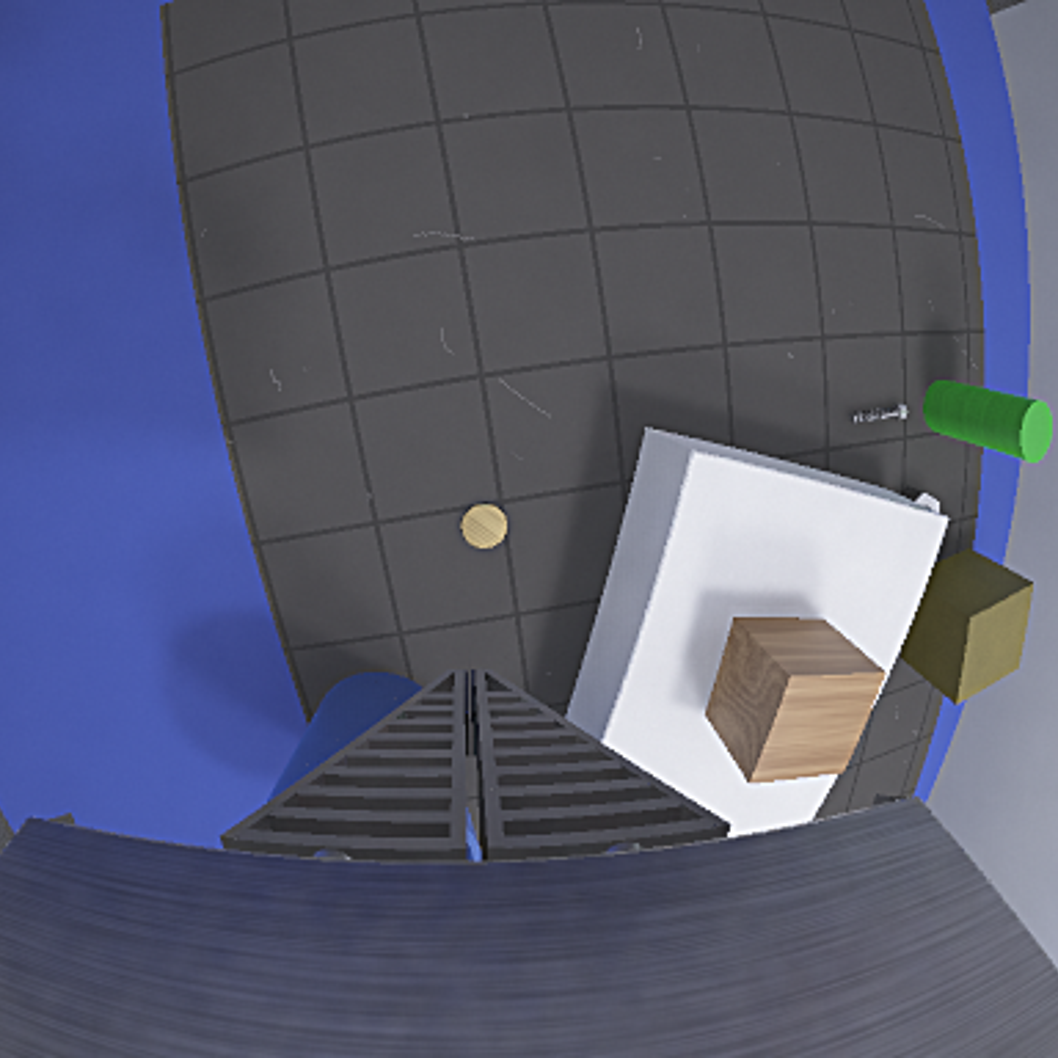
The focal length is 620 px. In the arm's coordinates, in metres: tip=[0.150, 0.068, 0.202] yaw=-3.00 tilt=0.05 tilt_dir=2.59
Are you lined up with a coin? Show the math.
Coin: pixel (483, 524)
Spot straight below the gripper: (452, 527)
Gap right in the image ≈ 0.012 m
Gap up in the image ≈ 0.001 m
Image right, in the arm's axes = (cos(yaw), sin(yaw)) = (cos(-3.00), sin(-3.00)) = (-0.990, -0.141)
Image up, in the arm's axes = (-sin(yaw), cos(yaw)) = (0.141, -0.990)
Move = gap right * image right + gap up * image up = 0.012 * (-0.990, -0.141) + 0.001 * (0.141, -0.990) = (-0.012, -0.003) m
Target = tip + move = (0.150, 0.068) + (-0.012, -0.003) = (0.138, 0.065) m
Distance to move = sqrt((-0.012)^2 + (-0.003)^2) = 0.012 m
Lined up (within 0.02 m)? 0.012 < 0.02, so yes
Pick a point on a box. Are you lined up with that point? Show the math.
Box: pixel (725, 568)
Spot straight below the gripper: (452, 527)
Gap right in the image ≈ 0.099 m
Gap up in the image ≈ -0.003 m
Image right, in the arm's axes = (cos(yaw), sin(yaw)) = (cos(-3.00), sin(-3.00)) = (-0.990, -0.141)
Image up, in the arm's axes = (-sin(yaw), cos(yaw)) = (0.141, -0.990)
Move = gap right * image right + gap up * image up = 0.099 * (-0.990, -0.141) + (-0.003) * (0.141, -0.990) = (-0.098, -0.011) m
Target = tip + move = (0.150, 0.068) + (-0.098, -0.011) = (0.052, 0.057) m
Distance to move = sqrt((-0.098)^2 + (-0.011)^2) = 0.099 m
Lined up (within 0.02 m)? 0.099 >= 0.02, so no
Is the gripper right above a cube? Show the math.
Cube: pixel (792, 698)
Spot straight below the gripper: (452, 527)
Gap right in the image ≈ 0.108 m
Gap up in the image ≈ -0.033 m
Image right, in the arm's axes = (cos(yaw), sin(yaw)) = (cos(-3.00), sin(-3.00)) = (-0.990, -0.141)
Image up, in the arm's axes = (-sin(yaw), cos(yaw)) = (0.141, -0.990)
Move = gap right * image right + gap up * image up = 0.108 * (-0.990, -0.141) + (-0.033) * (0.141, -0.990) = (-0.112, 0.017) m
Target = tip + move = (0.150, 0.068) + (-0.112, 0.017) = (0.038, 0.085) m
Distance to move = sqrt((-0.112)^2 + 0.017^2) = 0.113 m
Lined up (within 0.02 m)? 0.113 >= 0.02, so no
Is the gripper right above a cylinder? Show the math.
Cylinder: pixel (990, 420)
Spot straight below the gripper: (452, 527)
Gap right in the image ≈ 0.237 m
Gap up in the image ≈ 0.057 m
Image right, in the arm's axes = (cos(yaw), sin(yaw)) = (cos(-3.00), sin(-3.00)) = (-0.990, -0.141)
Image up, in the arm's axes = (-sin(yaw), cos(yaw)) = (0.141, -0.990)
Move = gap right * image right + gap up * image up = 0.237 * (-0.990, -0.141) + 0.057 * (0.141, -0.990) = (-0.227, -0.090) m
Target = tip + move = (0.150, 0.068) + (-0.227, -0.090) = (-0.077, -0.022) m
Distance to move = sqrt((-0.227)^2 + (-0.090)^2) = 0.244 m
Lined up (within 0.02 m)? 0.244 >= 0.02, so no
